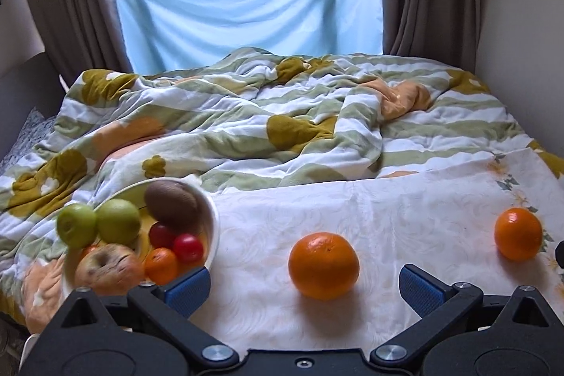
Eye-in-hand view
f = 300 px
The range from the camera to the pale fruit near (75, 220) is 236 millimeters.
Comparing the brown kiwi near (171, 204) with the orange near (323, 260), the object at greater depth is the brown kiwi.
To grasp the orange near (323, 260), the gripper must open about 55 millimeters.
